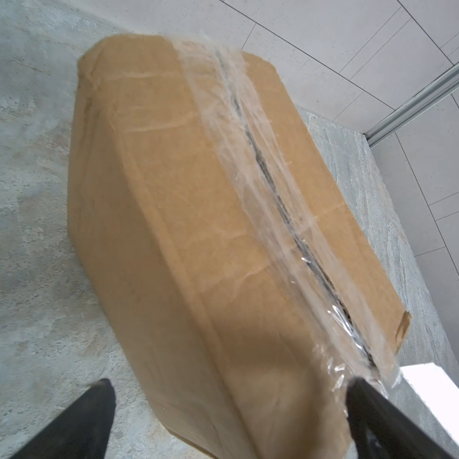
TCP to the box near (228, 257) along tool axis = 2 cm.
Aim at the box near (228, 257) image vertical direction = Up.
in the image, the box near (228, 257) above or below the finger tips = Above.
